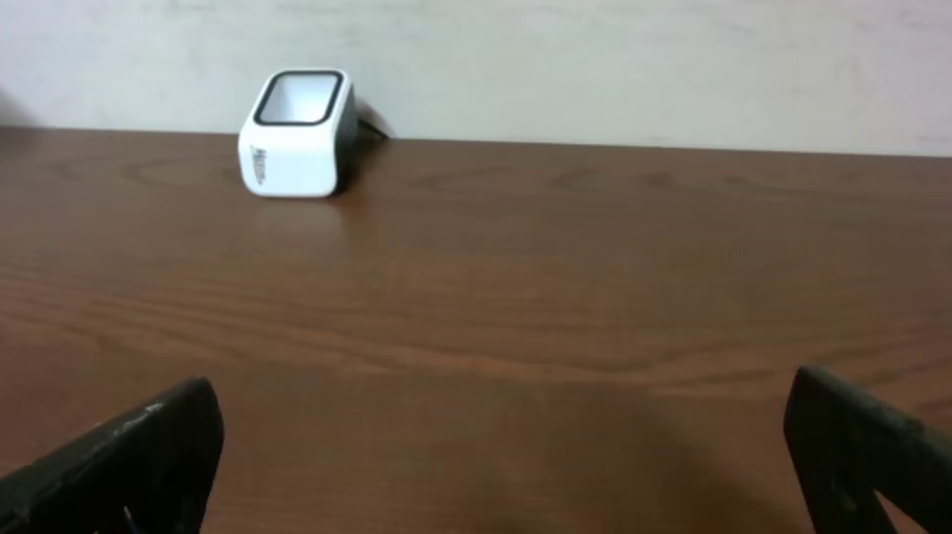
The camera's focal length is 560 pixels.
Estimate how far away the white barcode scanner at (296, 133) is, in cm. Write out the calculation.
Actual size ≈ 10.3 cm
Edge pixels: (241, 133), (356, 133)
Size in the image = 356 − 241 = 115 px
Depth = focal length × actual size / size in the image = 560 × 10.3 / 115 = 50.2 cm
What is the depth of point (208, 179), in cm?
55.1
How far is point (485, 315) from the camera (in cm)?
36.7
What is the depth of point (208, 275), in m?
0.414
